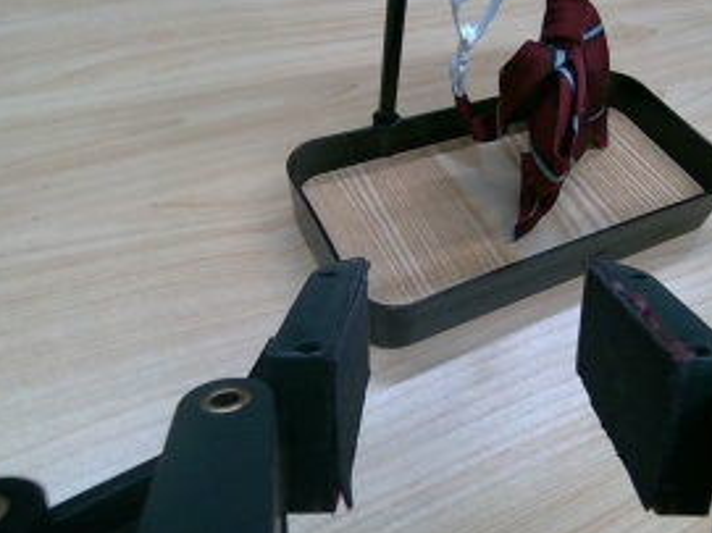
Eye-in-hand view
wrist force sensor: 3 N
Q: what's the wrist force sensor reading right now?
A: it reads 3 N
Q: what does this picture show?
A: it shows a robot gripper's open black fingers in front of a shallow tray with striped dark red fabric hanging over it.
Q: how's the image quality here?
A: it's a bit soft and low-res, but the lighting is good enough to see things clearly.
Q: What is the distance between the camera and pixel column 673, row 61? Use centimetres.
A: 36.4 centimeters
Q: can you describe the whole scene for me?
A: a dark-rimmed tray with a wood-look base sits on a pale wood-grain surface, with a thin dark post rising from its back edge. a dark red piece of fabric with pale stripes hangs over the tray, next to something shiny and clear or silvery. two black gripper fingers reach in from the bottom of the view.
